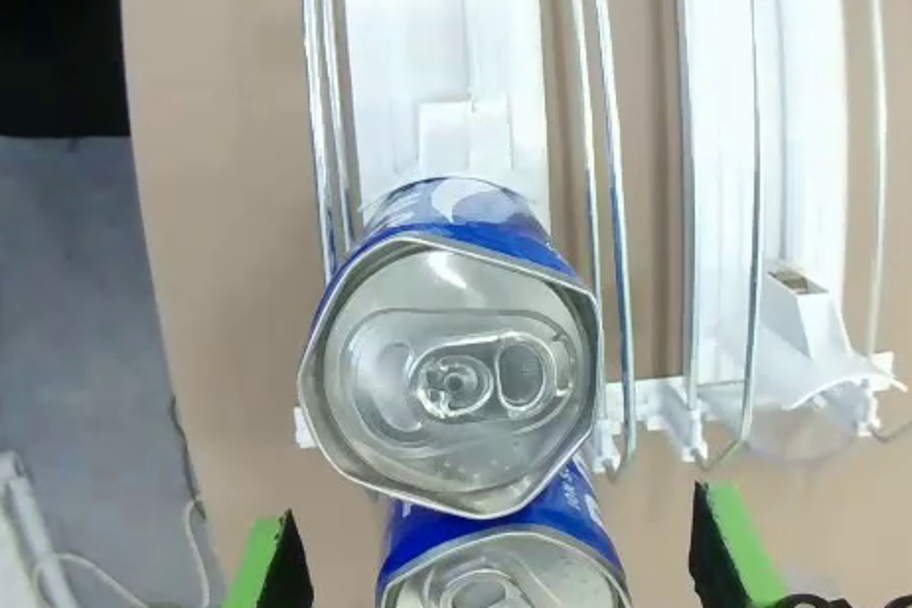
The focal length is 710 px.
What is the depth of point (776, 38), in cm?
23.3
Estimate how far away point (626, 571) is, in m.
0.301
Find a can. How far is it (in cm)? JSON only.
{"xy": [451, 370], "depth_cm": 11.8}
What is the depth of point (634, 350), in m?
0.268
